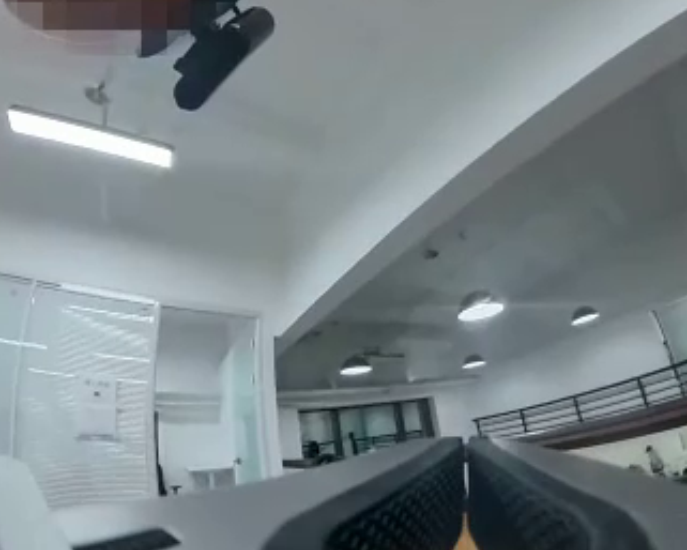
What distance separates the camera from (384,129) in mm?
2237

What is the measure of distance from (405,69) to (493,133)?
1316mm

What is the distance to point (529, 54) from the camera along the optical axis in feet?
3.743

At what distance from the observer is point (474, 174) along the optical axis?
4.533ft

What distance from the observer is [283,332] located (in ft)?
10.565

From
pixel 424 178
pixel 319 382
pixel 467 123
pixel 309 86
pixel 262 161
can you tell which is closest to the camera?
pixel 467 123

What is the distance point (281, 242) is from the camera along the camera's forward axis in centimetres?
374.5

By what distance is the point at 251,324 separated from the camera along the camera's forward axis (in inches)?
134.30

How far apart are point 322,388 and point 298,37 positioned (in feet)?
16.792

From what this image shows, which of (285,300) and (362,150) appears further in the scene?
(285,300)

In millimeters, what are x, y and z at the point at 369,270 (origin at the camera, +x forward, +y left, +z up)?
(2198, -167, 29)

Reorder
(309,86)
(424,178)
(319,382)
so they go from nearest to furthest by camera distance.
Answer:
(424,178), (309,86), (319,382)

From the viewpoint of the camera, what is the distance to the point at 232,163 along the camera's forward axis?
330.1 centimetres

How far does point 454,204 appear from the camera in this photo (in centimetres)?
157.7

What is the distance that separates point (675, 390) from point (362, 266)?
598.2 cm

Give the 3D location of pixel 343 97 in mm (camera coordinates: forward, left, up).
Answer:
(2656, 71, 1504)

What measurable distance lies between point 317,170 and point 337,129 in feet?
1.541

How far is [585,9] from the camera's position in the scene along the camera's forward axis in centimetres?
88.8

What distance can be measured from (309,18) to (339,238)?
1.652 m

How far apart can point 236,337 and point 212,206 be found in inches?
55.53

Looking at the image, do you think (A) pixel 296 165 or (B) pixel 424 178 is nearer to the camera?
(B) pixel 424 178

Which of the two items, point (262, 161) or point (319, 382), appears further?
point (319, 382)

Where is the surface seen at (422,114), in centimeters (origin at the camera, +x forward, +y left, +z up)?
(182.8, -43.0, 98.5)
